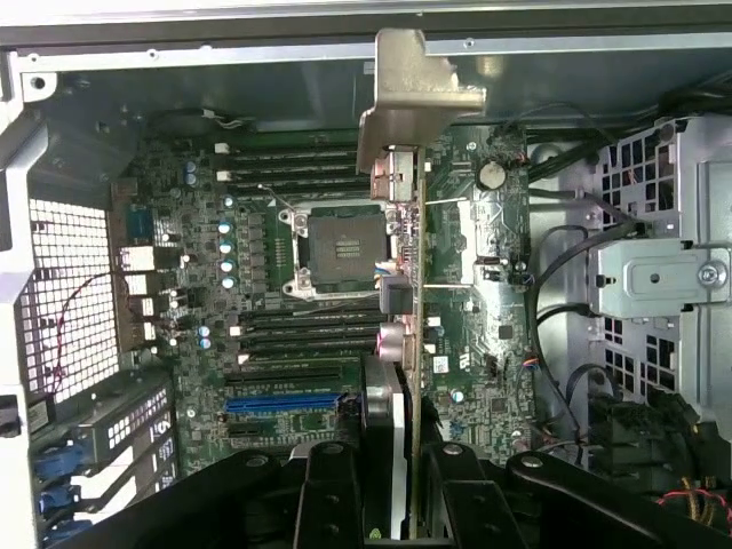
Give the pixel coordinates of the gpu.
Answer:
[403, 229]

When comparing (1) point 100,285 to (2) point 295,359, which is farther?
(2) point 295,359

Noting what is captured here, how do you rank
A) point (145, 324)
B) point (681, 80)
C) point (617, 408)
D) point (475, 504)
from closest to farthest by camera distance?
point (475, 504), point (681, 80), point (617, 408), point (145, 324)

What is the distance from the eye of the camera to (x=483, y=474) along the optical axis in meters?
0.10

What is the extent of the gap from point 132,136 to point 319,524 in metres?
0.29

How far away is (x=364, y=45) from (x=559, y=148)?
228 millimetres

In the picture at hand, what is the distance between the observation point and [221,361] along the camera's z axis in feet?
1.15

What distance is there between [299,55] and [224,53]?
0.105 feet

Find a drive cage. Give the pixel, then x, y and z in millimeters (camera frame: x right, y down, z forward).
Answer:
[652,280], at (178, 1, 277)

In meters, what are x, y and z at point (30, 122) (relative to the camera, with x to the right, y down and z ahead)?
(-0.151, -0.071, 0.201)

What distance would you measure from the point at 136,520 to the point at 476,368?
1.009ft

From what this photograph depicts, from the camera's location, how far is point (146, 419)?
0.30 m

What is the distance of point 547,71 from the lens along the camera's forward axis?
228mm

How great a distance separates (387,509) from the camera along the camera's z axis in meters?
0.12

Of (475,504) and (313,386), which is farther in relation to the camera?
(313,386)

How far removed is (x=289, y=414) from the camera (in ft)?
1.16

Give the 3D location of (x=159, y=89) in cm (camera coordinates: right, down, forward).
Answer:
(-10.6, -9.8, 23.1)

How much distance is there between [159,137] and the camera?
0.34m

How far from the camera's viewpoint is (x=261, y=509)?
0.308 ft

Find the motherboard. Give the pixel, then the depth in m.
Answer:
(286, 297), 0.347 m
